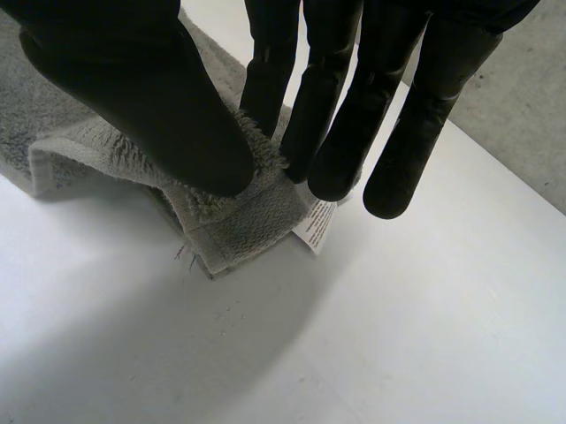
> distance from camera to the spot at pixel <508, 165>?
approximately 560 millimetres
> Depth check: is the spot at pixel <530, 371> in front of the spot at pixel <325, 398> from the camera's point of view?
no
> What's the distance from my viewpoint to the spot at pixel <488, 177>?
approximately 484 millimetres
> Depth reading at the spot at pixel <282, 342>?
approximately 170 millimetres
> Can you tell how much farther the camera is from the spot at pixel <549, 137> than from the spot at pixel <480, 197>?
approximately 105 millimetres
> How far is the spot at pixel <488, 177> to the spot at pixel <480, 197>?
approximately 95 millimetres
